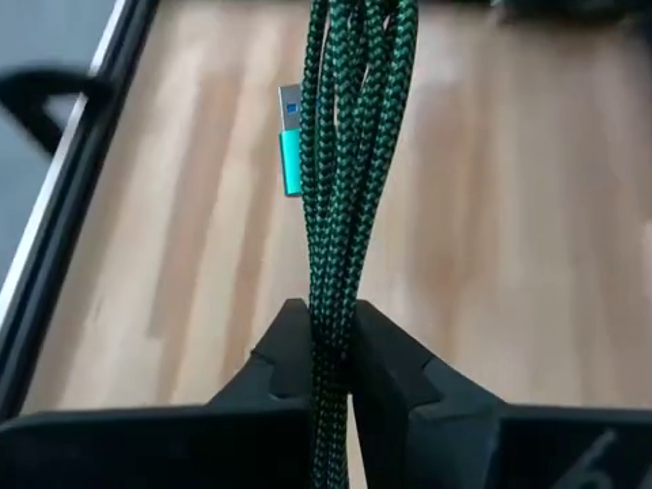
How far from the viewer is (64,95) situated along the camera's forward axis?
13.27 inches

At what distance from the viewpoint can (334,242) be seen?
0.309 feet

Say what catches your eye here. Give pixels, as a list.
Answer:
- teal plug (292, 143)

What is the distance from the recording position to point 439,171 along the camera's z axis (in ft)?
1.08

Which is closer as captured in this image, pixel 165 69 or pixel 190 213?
pixel 190 213

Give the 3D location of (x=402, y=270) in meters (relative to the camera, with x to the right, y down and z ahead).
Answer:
(0.052, 0.018, 0.303)

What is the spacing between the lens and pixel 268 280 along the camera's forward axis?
11.81 inches

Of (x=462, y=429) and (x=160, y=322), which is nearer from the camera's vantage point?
(x=462, y=429)

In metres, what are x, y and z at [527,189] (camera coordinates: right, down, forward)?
(0.145, -0.040, 0.324)

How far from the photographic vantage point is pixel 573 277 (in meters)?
0.30

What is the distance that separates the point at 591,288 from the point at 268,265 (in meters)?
0.22

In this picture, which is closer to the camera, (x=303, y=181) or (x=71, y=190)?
(x=303, y=181)

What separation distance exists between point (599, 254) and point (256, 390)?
312mm

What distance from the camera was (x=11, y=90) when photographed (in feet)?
1.08

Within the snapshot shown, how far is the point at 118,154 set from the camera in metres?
0.34

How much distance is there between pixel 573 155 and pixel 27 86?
1.375 ft

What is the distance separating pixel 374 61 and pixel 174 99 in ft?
1.00

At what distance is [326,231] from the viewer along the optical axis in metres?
0.10
